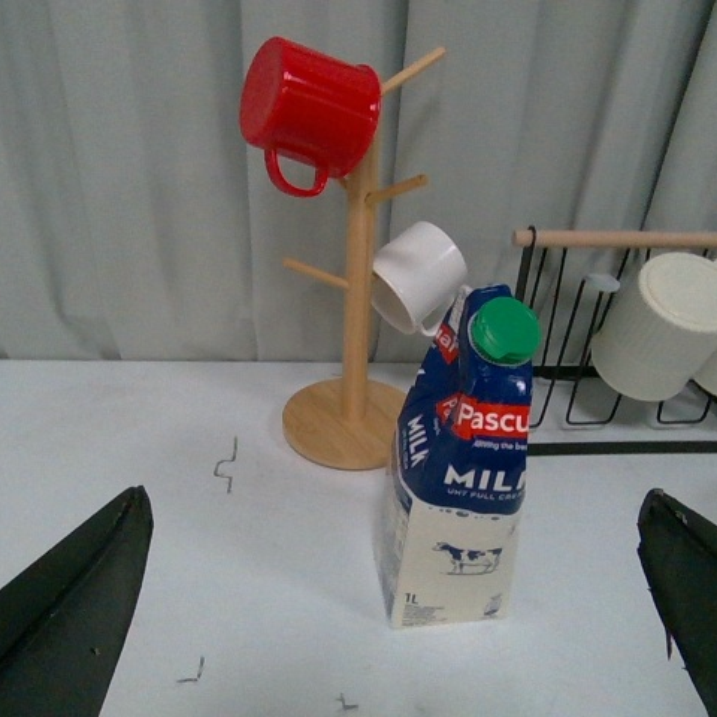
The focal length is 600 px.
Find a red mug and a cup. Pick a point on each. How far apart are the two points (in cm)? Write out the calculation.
Red mug: pixel (308, 103), depth: about 35.3 cm
Cup: pixel (669, 320), depth: about 41.6 cm
Gap across the image: about 28.0 cm
Depth gap = 41.6 - 35.3 = 6.3 cm
Straight-line distance = sqrt(gap across the image^2 + depth gap^2) = sqrt(28.0^2 + 6.3^2) = 28.7 cm
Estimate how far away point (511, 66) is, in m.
0.452
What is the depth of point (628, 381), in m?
0.480
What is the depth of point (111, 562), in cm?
8.4
